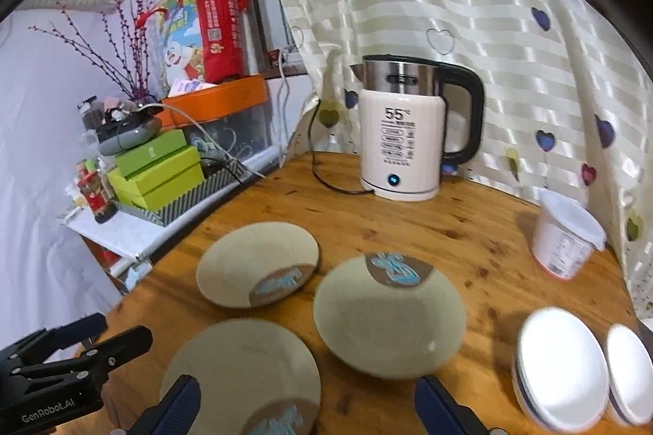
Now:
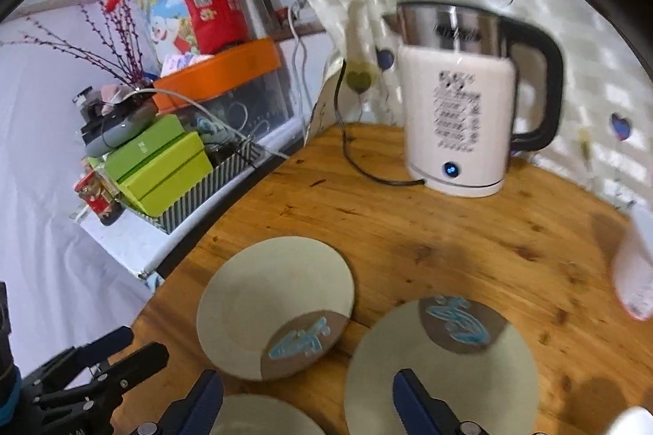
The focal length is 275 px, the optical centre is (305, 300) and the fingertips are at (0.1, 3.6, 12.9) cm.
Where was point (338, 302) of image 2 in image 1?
[307, 259]
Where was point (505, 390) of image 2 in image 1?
[434, 314]
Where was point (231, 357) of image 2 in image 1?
[225, 296]
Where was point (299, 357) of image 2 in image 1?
[279, 291]
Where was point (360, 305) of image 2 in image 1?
[323, 265]
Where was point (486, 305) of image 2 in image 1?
[417, 259]
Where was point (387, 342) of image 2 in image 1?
[342, 282]
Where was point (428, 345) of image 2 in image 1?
[373, 284]
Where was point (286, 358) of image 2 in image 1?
[269, 292]
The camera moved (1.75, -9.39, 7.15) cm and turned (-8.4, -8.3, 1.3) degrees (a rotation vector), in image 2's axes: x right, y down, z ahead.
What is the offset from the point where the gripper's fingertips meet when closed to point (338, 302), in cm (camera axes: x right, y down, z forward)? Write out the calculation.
Same point in image 1: (307, 259)
Lens distortion: small
With the camera's turn undone = (307, 259) rotated by (8.4, 8.3, -1.3) degrees = (347, 215)
Shift in y = 215 - 302 = -87 px
Pixels from centre = 215 - 300 = -85 px
Depth = (focal length × move down - pixels from centre × move ahead) / shift = (275 × (-9.39) - (-85) × 7.15) / (-87) = (-2582.25 - (-607.75)) / (-87) = -1974.5 / (-87) = 22.7 cm
Right of the camera = (x - centre x) × depth / focal length = (338 - 305) × 22.7 / 275 = 2.7 cm
Down from the camera = (y - centre y) × depth / focal length = (302 - 300) × 22.7 / 275 = 0.2 cm
Offset = (right, down, depth) - fingertips = (2.7, 0.2, 22.7) - (0.1, 3.6, 12.9) = (2.6, -3.4, 9.8) cm
Between the fingers? no
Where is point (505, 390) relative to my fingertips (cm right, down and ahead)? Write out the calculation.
Same point in image 1: (434, 314)
Lens distortion: too large to triangulate
Depth by eye ≈ 15.2 cm
Right of the camera ≈ 14.4 cm
Down from the camera ≈ 6.6 cm
Offset = (right, down, depth) - fingertips = (14.4, 6.6, 15.2) - (0.1, 3.6, 12.9) = (14.3, 3.0, 2.3) cm
Between the fingers? no
